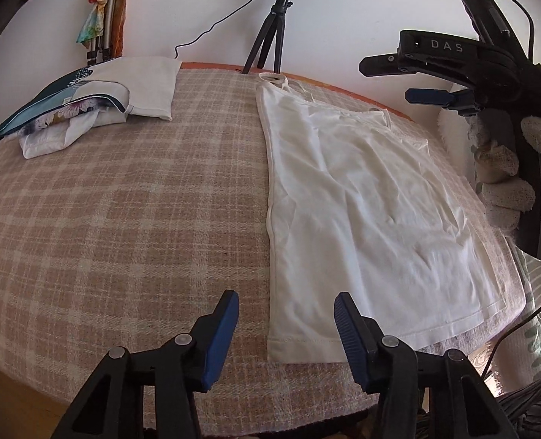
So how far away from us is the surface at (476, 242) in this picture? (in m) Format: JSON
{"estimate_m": 0.265}
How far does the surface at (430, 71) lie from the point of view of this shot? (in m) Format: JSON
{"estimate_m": 0.116}
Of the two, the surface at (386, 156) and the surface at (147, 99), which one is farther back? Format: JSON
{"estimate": "surface at (386, 156)"}
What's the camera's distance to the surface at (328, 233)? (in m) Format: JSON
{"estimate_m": 0.191}
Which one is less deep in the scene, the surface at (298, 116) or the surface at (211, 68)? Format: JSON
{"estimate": "surface at (298, 116)"}
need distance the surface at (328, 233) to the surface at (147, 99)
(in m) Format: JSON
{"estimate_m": 0.272}
